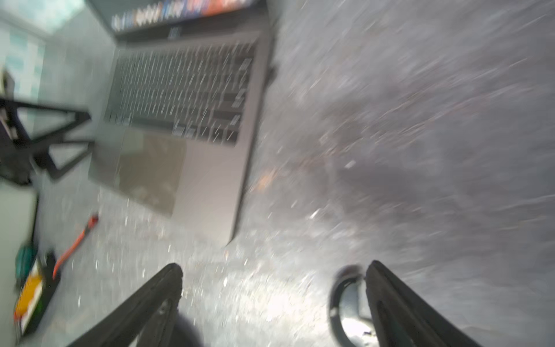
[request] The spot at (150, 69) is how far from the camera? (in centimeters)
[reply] 28.4 centimeters
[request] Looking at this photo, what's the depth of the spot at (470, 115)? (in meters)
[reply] 0.127 meters
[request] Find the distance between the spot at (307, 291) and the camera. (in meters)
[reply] 0.160 meters
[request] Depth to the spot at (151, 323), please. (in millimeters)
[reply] 79 millimeters
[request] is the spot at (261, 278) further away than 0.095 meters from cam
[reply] yes
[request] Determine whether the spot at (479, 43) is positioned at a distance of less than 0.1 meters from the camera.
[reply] no
